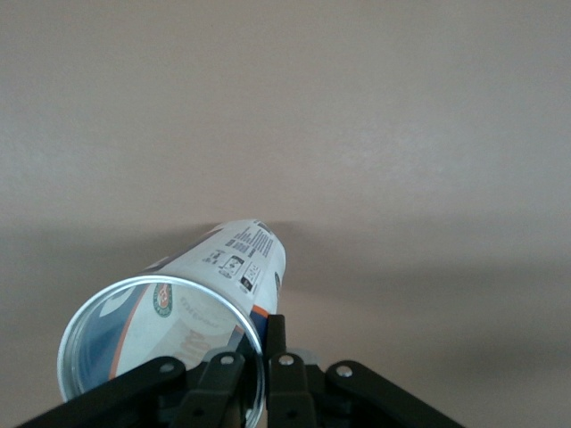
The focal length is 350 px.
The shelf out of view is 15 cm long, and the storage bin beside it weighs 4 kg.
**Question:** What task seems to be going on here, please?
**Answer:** The gripper seems to be grasping a printed, cup-like container by its rim.

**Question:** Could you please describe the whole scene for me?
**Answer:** A black gripper is at the bottom of the view, with a round, printed container lying on its side between its fingers. The container's rim faces the camera, and the plain surface behind it is otherwise empty, with soft shadows across it.

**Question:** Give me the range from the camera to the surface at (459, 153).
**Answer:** 396mm

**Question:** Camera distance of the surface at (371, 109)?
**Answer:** 378mm

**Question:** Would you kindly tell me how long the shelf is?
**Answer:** It is 15 cm long.

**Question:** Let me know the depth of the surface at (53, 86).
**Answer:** 334mm

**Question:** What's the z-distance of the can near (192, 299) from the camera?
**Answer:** 213mm

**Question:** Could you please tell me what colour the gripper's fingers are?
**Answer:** The gripper's fingers are black.

